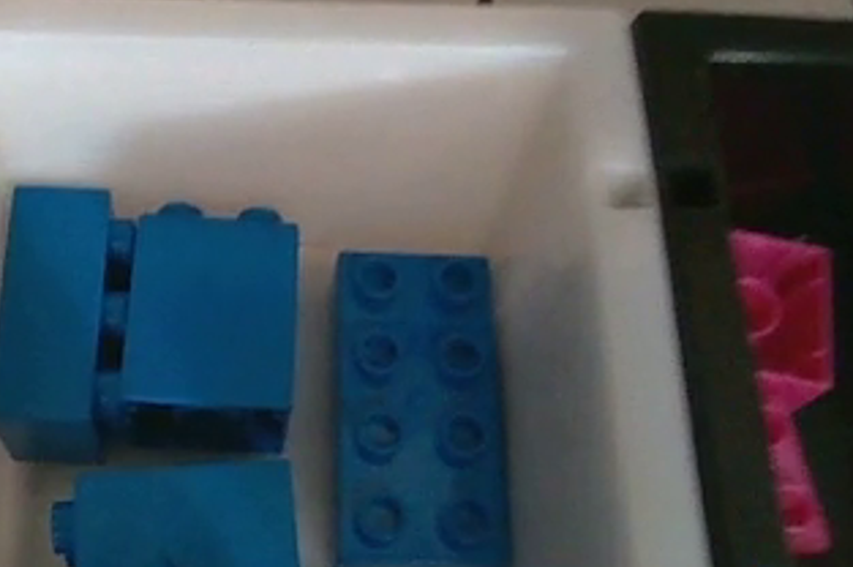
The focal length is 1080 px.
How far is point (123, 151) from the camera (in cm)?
20.0
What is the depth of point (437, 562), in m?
0.199
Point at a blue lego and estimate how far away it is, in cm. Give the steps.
Location: (208, 527)
Endpoints: (67, 560), (298, 553)
Size in pixels = sqrt((298 - 67)^2 + (560 - 553)^2) = 231 px
Actual size ≈ 4.0 cm
Distance = focal length * actual size / size in pixels = 1080 * 4.0 / 231 = 18.7 cm
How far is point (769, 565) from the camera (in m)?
0.144
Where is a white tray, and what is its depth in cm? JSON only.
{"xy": [396, 126], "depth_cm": 19.1}
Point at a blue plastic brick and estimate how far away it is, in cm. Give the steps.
Location: (415, 336)
Endpoints: (339, 414), (502, 414)
Size in pixels = 502 - 339 = 163 px
Actual size ≈ 3.2 cm
Distance = focal length * actual size / size in pixels = 1080 * 3.2 / 163 = 21.2 cm
